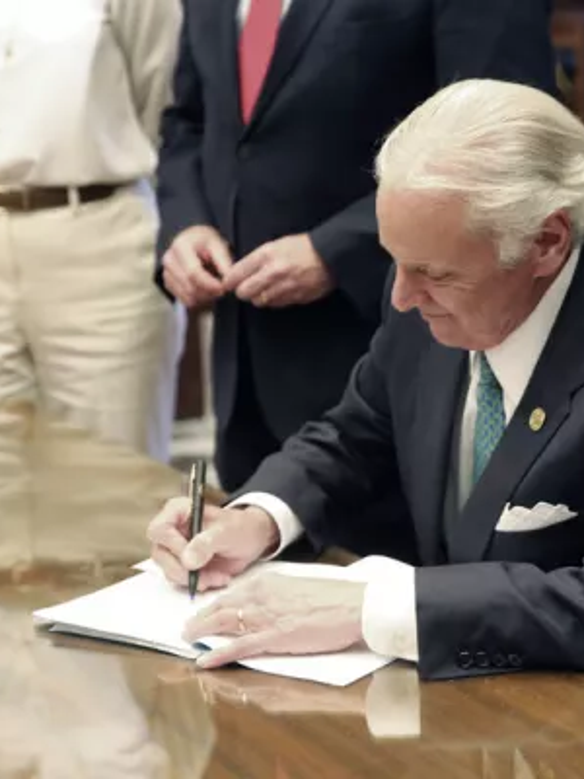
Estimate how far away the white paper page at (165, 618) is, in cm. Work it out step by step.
Endpoints: (43, 608), (379, 669)
Real size ~ 35.6 cm
Apparent size = sqrt((379 - 43)**2 + (669 - 608)**2) = 341 px
Focal length ~ 1920 px
Distance = focal length * real size / apparent size = 1920 * 35.6 / 341 = 200.4 cm
